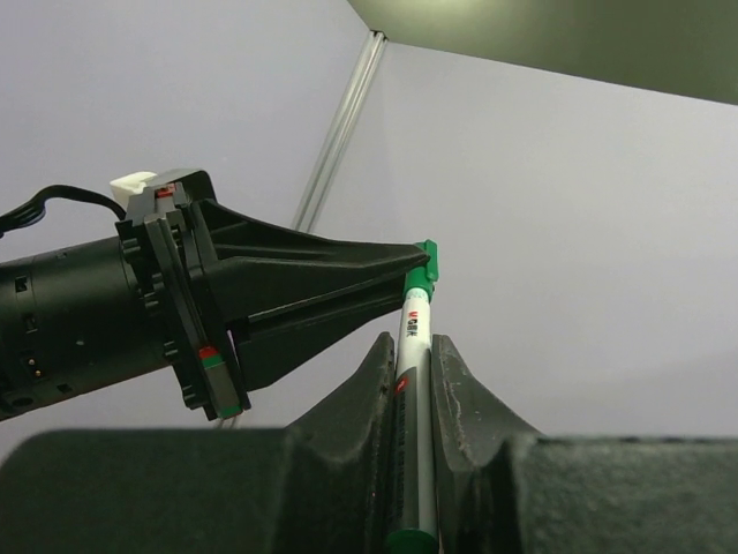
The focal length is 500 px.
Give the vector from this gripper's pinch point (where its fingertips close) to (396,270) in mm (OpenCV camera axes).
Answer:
(-3, -22, 45)

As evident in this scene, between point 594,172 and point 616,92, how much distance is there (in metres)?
0.132

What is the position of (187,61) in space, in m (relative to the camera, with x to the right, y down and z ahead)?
(-0.238, -0.284, 0.684)

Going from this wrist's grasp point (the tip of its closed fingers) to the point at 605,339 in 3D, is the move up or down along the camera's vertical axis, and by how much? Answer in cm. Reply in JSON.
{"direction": "down", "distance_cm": 7.1}

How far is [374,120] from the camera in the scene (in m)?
0.940

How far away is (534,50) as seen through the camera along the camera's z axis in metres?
1.497

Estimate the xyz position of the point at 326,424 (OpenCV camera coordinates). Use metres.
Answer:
(-0.006, 0.023, 0.077)

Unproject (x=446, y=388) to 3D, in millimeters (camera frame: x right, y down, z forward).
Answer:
(15, 21, 95)

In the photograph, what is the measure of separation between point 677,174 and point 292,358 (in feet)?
2.303

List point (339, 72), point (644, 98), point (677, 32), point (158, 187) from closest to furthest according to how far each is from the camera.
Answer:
1. point (158, 187)
2. point (644, 98)
3. point (339, 72)
4. point (677, 32)

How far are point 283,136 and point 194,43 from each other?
207 mm

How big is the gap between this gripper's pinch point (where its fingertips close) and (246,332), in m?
0.067

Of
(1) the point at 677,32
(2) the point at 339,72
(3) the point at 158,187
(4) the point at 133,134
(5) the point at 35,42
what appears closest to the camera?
(3) the point at 158,187

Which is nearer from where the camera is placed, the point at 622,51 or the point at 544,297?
the point at 544,297

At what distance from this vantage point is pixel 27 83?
21.39 inches

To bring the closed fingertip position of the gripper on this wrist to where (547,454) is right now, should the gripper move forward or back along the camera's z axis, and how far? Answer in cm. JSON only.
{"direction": "back", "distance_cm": 11.8}

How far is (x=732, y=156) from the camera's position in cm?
64.7

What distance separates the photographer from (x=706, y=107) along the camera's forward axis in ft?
2.209

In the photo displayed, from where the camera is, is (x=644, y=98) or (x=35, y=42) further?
(x=644, y=98)

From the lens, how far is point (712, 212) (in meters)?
0.649

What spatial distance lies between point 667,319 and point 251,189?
0.661m

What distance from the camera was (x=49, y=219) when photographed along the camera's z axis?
23.53 inches

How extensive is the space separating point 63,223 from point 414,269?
22.00 inches

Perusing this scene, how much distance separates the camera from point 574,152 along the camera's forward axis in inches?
29.72

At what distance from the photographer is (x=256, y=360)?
18.7cm

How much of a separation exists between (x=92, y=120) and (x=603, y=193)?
26.91 inches

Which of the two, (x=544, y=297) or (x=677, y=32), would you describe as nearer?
(x=544, y=297)
